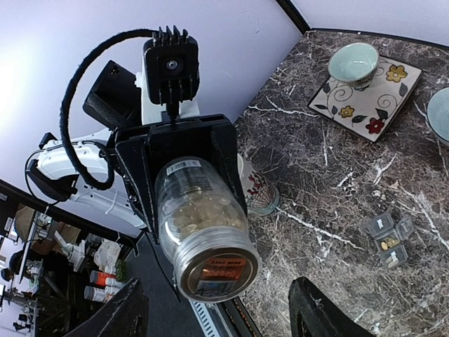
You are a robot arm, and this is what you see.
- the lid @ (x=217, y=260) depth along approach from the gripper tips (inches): 0.3
